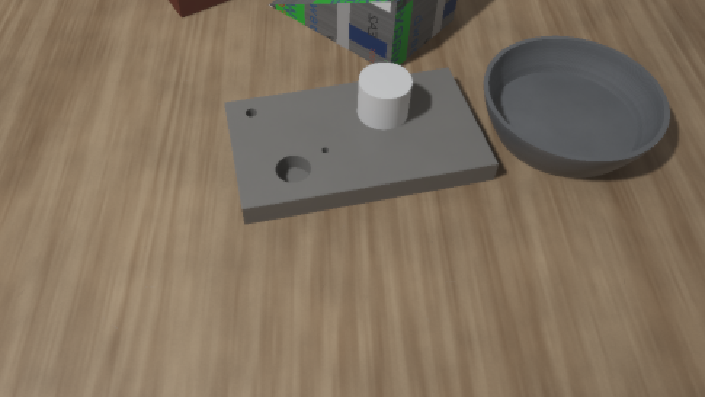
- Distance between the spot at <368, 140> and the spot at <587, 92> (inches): 5.9 inches
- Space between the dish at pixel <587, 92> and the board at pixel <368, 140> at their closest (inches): 0.3 inches
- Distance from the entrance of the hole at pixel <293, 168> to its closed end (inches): 0.4 inches
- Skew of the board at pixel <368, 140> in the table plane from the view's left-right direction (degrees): 14 deg
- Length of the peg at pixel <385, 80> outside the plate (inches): 1.0 inches
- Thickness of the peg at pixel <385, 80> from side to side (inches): 1.2 inches
